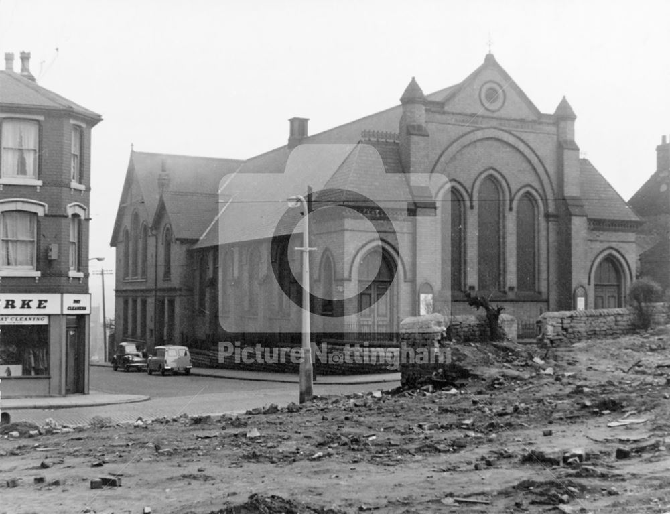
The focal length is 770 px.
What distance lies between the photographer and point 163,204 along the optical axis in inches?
2085

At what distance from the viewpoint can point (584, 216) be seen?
127 ft

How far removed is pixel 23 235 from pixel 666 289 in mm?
32972

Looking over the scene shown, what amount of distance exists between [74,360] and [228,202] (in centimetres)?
2541

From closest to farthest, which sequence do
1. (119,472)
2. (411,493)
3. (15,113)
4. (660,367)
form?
(411,493)
(119,472)
(660,367)
(15,113)

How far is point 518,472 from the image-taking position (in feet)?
34.3

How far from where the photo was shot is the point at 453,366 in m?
20.9

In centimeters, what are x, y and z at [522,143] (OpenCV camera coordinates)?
(930, -564, 3812)

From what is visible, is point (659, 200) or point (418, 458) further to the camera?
point (659, 200)

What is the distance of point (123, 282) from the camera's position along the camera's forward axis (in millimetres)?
59625

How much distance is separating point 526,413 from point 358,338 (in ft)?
60.6

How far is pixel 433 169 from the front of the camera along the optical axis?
35875 mm

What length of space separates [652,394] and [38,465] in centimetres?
1137

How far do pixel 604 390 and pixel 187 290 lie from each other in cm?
3808

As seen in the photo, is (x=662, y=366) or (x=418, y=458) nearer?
(x=418, y=458)

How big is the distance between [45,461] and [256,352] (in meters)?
27.9

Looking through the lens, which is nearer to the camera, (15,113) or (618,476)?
(618,476)

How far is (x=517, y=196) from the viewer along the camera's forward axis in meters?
38.2

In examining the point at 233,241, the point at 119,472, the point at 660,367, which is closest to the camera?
the point at 119,472

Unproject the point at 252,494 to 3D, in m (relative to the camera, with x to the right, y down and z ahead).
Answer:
(-1.00, 2.88, 9.36)

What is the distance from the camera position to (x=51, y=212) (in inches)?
1086

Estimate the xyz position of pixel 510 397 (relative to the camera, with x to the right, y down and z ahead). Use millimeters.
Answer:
(3902, 3122, 17094)

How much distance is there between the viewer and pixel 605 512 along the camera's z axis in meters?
8.34
